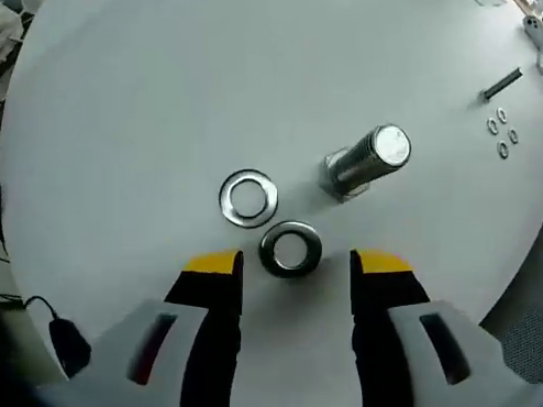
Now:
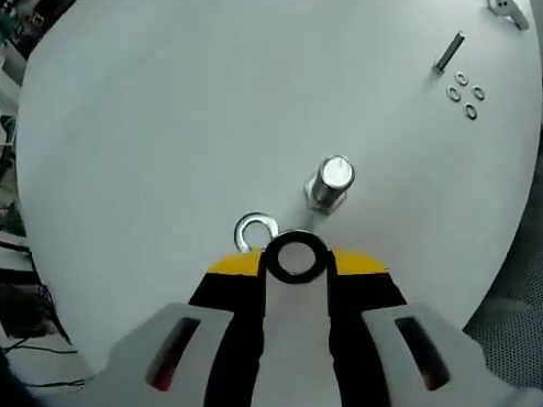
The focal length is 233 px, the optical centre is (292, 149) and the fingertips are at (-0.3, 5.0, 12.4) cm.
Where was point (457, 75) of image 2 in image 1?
[499, 111]
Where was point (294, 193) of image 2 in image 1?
[306, 165]
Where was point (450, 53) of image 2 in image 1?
[502, 85]
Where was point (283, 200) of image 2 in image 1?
[292, 168]
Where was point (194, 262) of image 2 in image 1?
[168, 211]
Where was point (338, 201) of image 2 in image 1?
[358, 189]
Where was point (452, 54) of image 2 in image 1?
[503, 87]
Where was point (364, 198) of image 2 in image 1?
[384, 196]
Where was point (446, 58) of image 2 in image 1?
[496, 89]
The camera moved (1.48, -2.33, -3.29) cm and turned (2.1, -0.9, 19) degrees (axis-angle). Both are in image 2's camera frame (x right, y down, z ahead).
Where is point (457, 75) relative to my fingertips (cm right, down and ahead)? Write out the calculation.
Same point in image 1: (499, 111)
Lens distortion: too large to triangulate
Depth ≈ 21.9 cm
Right of the camera ≈ 20.0 cm
Down from the camera ≈ -8.9 cm
Offset = (right, down, depth) − fingertips = (20.0, -8.9, 21.9) − (-0.3, 5.0, 12.4) = (20.3, -13.9, 9.5) cm
Is that point where the fingertips would close? no
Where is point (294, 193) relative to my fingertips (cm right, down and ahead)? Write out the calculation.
Same point in image 1: (306, 165)
Lens distortion: small
Without the rotation = (306, 165) rotated by (-2.1, 0.9, -19) degrees = (316, 167)
Disparity in y = 167 − 193 = -26 px
Pixels from centre = 167 − 149 = 18 px
Depth = (focal length × move down − pixels from centre × move ahead) ÷ disparity = (233 × (-2.33) − 18 × (-3.29)) ÷ (-26) = (-542.89 − (-59.22)) ÷ (-26) = -483.67 ÷ (-26) = 18.6 cm
Right of the camera = (x − centre x) × depth ÷ focal length = (294 − 292) × 18.6 ÷ 233 = 0.2 cm
Down from the camera = (y − centre y) × depth ÷ focal length = (193 − 149) × 18.6 ÷ 233 = 3.5 cm
Offset = (right, down, depth) − fingertips = (0.2, 3.5, 18.6) − (-0.3, 5.0, 12.4) = (0.5, -1.5, 6.2) cm
Is that point where the fingertips would close? no
